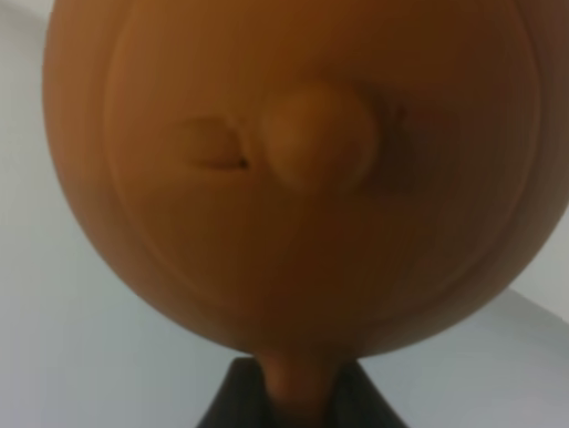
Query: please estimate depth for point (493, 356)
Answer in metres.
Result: 0.422
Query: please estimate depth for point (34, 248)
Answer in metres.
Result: 0.395
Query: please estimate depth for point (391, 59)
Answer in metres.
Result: 0.086
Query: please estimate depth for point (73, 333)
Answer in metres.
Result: 0.404
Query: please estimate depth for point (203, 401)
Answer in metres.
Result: 0.412
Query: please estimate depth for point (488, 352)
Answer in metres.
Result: 0.422
